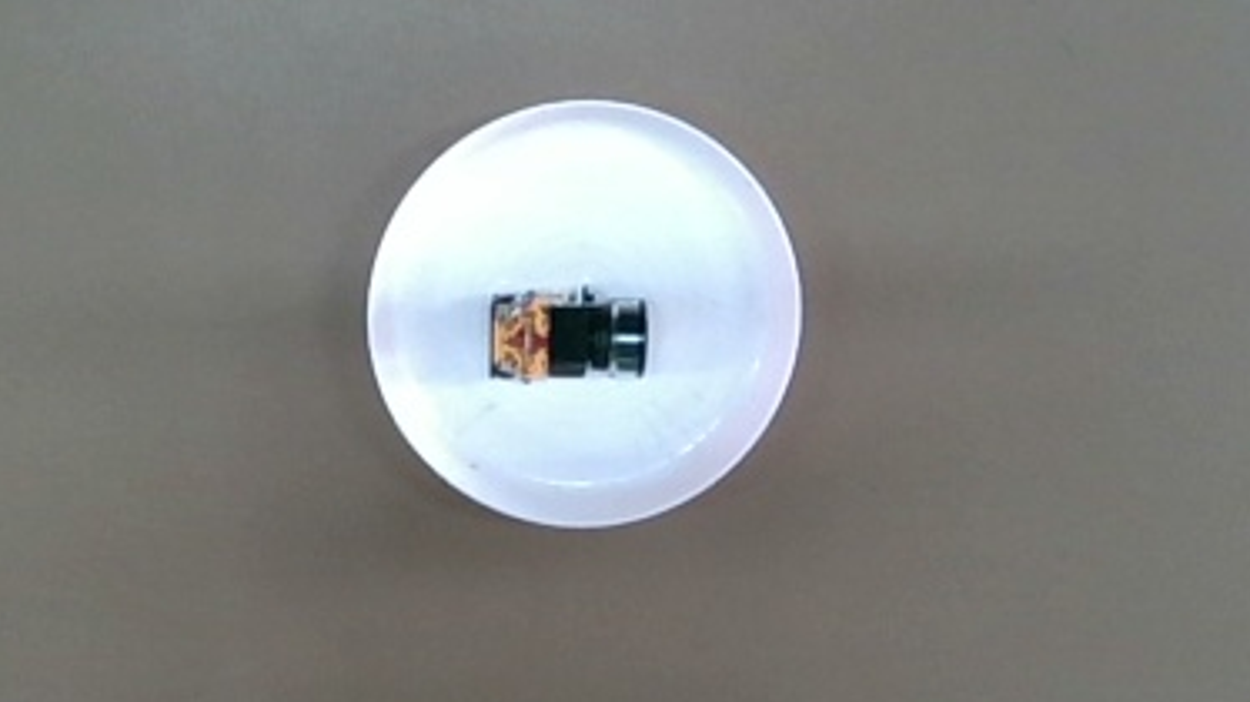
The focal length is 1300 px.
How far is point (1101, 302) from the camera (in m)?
0.57
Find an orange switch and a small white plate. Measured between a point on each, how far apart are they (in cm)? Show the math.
Orange switch: pixel (569, 335), depth ≈ 54.5 cm
Small white plate: pixel (586, 456), depth ≈ 58.6 cm
Offset in the image plane ≈ 5.3 cm
Depth offset = 58.6 − 54.5 = 4.1 cm
Distance = √(offset in the image plane² + depth offset²) = √(5.3² + 4.1²) = 6.7 cm
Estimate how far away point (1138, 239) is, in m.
0.57
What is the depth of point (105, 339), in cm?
57.1
